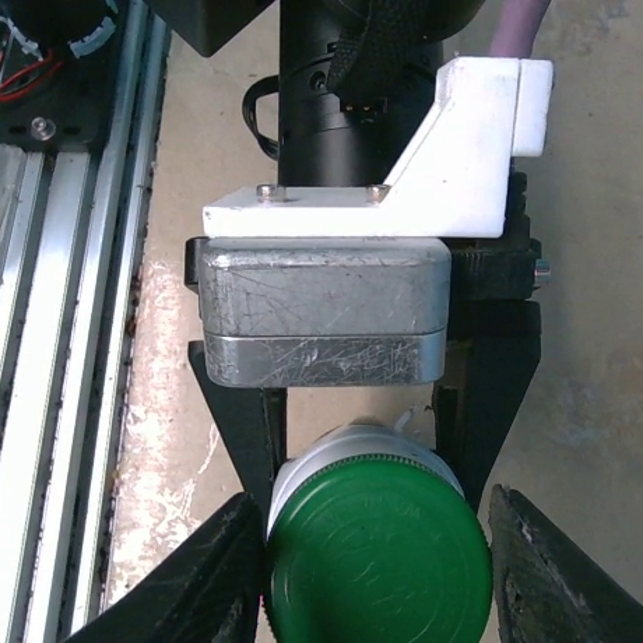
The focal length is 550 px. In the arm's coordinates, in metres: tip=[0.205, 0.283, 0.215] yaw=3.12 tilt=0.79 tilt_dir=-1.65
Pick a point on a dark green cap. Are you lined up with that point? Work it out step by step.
Dark green cap: at (379, 566)
Going straight down, the gripper lands at: (376, 519)
Error right in the picture ~ 0.000 m
Error up in the picture ~ -0.008 m
Picture right, in the arm's axes = (cos(yaw), sin(yaw)) = (cos(3.12), sin(3.12)) = (-1.000, 0.022)
Picture up, in the arm's axes = (-sin(yaw), cos(yaw)) = (-0.022, -1.000)
Move = error right * picture right + error up * picture up = 0.000 * (-1.000, 0.022) + (-0.008) * (-0.022, -1.000) = (0.000, 0.008) m
Goal = tip + move = (0.205, 0.283) + (0.000, 0.008) = (0.205, 0.291) m
Length of the move = sqrt(0.000**2 + 0.008**2) = 0.008 m
Lined up (within 0.02 m)? 0.008 < 0.02, so yes
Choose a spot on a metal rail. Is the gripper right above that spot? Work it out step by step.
Metal rail: at (46, 322)
Going straight down, the gripper lands at: (376, 519)
Error right in the picture ~ -0.183 m
Error up in the picture ~ 0.106 m
Picture right, in the arm's axes = (cos(yaw), sin(yaw)) = (cos(3.12), sin(3.12)) = (-1.000, 0.022)
Picture up, in the arm's axes = (-sin(yaw), cos(yaw)) = (-0.022, -1.000)
Move = error right * picture right + error up * picture up = -0.183 * (-1.000, 0.022) + 0.106 * (-0.022, -1.000) = (0.181, -0.110) m
Goal = tip + move = (0.205, 0.283) + (0.181, -0.110) = (0.386, 0.173) m
Length of the move = sqrt(0.181**2 + (-0.110)**2) = 0.212 m
Lined up (within 0.02 m)? 0.212 >= 0.02, so no
